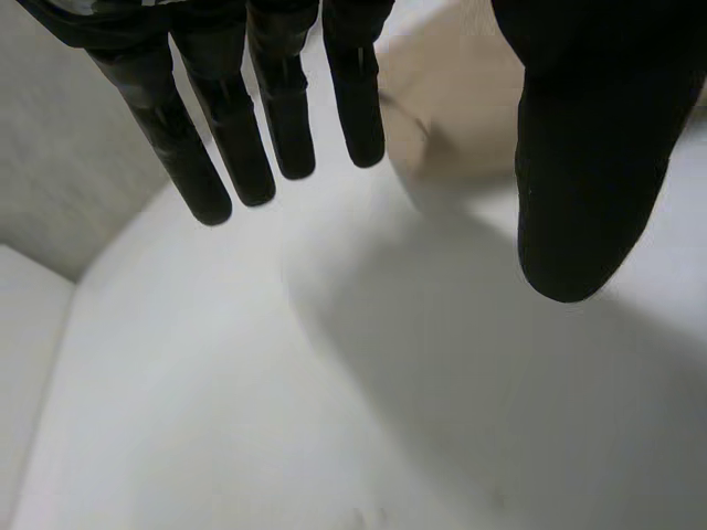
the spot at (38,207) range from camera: 0.57 meters
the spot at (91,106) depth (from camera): 0.54 meters
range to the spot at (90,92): 0.53 meters
